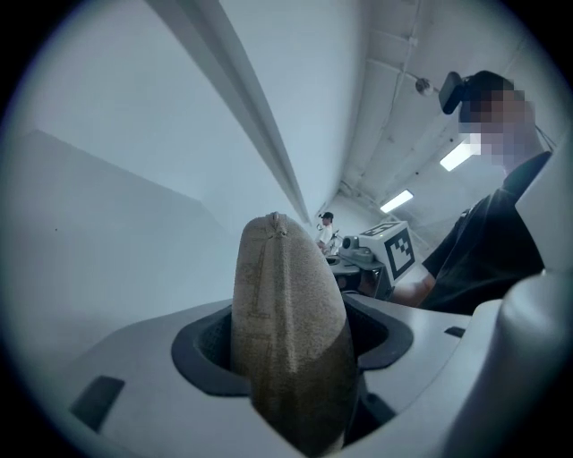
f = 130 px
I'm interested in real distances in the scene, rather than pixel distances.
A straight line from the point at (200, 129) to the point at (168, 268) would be 28.5 in long.
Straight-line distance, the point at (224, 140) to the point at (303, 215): 110.3 in.
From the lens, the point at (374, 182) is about 123.5 in away.
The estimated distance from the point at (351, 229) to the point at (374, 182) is 70.3 in.
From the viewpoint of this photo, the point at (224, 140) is 27.9 in away.
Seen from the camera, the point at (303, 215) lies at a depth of 134.0 in.
